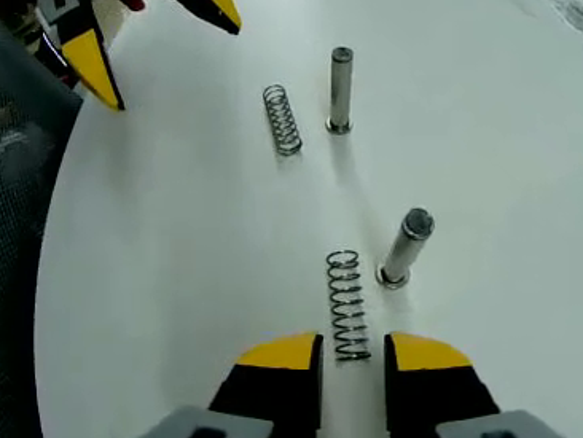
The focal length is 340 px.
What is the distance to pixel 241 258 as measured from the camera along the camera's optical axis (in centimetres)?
17.3

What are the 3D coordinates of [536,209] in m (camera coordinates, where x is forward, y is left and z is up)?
(0.167, -0.148, 0.002)

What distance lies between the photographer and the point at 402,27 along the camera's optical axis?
0.263 metres

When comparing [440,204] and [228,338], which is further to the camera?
[440,204]

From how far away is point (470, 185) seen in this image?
17.9 centimetres

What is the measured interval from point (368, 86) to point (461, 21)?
16.1 centimetres

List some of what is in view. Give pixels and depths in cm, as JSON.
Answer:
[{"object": "pin", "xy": [402, 247], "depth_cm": 12.0}]

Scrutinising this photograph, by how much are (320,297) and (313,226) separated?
0.125 feet

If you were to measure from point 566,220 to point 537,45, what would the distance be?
0.223 m

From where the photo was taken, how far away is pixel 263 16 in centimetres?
28.6

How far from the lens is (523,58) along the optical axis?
23.7 centimetres

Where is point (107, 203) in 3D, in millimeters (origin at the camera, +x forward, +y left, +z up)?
(198, 122, 7)

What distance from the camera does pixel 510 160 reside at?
0.607 feet

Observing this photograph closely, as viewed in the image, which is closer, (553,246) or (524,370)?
(524,370)

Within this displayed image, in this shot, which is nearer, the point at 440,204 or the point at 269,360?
the point at 269,360

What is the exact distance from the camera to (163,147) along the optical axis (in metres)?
0.214

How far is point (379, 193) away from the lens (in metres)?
0.183

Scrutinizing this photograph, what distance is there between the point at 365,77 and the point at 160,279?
0.644 ft
